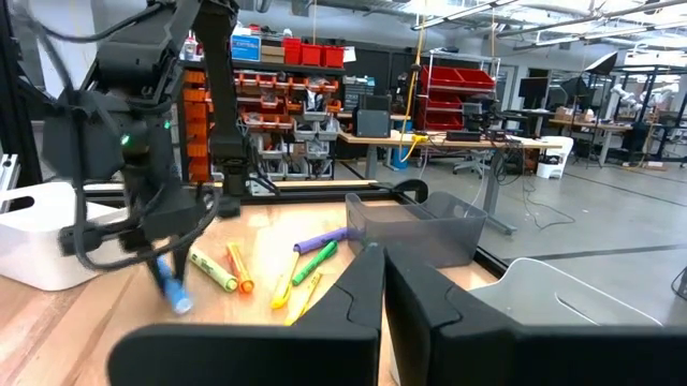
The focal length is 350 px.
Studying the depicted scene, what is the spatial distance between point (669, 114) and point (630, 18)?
4.846ft

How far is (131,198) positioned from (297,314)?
21.5cm

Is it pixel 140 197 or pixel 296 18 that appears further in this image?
pixel 296 18

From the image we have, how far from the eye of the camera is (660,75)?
490.8cm

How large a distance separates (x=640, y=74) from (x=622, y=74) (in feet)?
0.684

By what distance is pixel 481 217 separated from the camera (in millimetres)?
520

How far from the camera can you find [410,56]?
4.730 meters

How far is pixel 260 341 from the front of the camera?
3.6 centimetres

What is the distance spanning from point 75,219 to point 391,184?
67.3cm

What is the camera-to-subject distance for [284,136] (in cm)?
240.4

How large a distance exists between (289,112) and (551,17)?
4736mm

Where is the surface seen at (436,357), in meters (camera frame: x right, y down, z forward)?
(0.016, 0.028, 0.059)

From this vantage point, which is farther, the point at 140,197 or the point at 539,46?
the point at 539,46

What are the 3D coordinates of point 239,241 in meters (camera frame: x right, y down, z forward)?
(-0.171, 0.077, 0.577)

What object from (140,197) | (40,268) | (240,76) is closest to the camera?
(140,197)

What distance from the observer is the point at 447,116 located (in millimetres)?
4208

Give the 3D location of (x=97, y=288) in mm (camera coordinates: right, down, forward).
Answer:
(-301, 115, 423)

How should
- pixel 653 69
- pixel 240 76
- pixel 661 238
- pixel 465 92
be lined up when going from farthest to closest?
1. pixel 653 69
2. pixel 465 92
3. pixel 661 238
4. pixel 240 76

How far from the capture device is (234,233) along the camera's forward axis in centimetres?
60.9

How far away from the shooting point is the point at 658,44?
199.65 inches

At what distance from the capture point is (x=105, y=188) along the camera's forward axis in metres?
0.713

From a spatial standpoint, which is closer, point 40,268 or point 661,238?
point 40,268

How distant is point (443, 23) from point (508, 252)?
3.901 metres
